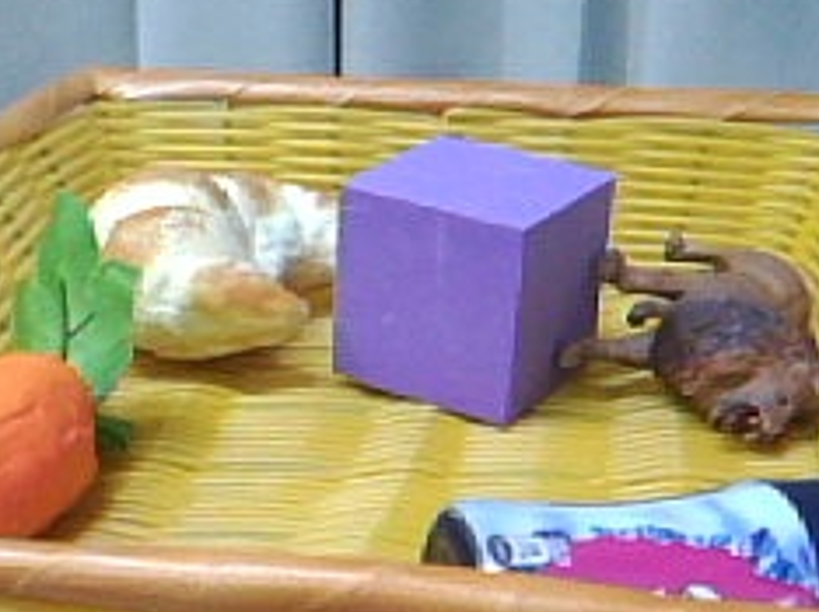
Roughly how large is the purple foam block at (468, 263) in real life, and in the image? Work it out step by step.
Actual size ~ 8.1 cm
Edges: (443, 406), (490, 144)
Apparent size = sqrt((490 - 443)**2 + (406 - 144)**2) = 266 px
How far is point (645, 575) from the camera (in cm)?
29.1
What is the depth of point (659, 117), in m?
0.584
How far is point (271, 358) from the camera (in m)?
0.528
